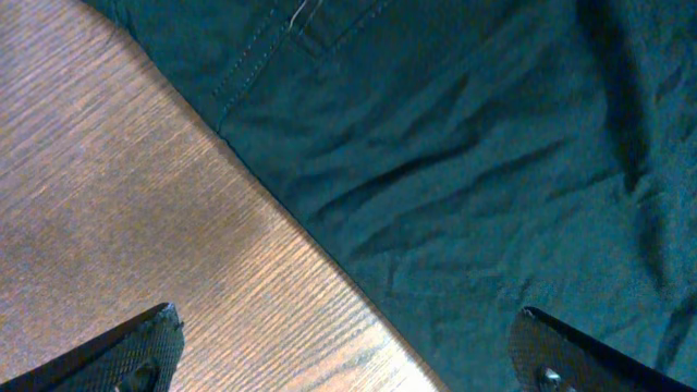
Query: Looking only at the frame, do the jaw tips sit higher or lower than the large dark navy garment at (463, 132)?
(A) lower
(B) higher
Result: (A) lower
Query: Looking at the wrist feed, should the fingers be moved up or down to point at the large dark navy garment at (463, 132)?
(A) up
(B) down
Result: (A) up
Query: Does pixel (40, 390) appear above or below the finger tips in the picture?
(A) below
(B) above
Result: (A) below
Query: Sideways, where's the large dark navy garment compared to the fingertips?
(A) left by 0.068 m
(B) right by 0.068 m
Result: (B) right by 0.068 m
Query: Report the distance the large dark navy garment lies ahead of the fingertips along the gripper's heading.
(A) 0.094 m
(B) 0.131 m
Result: (B) 0.131 m
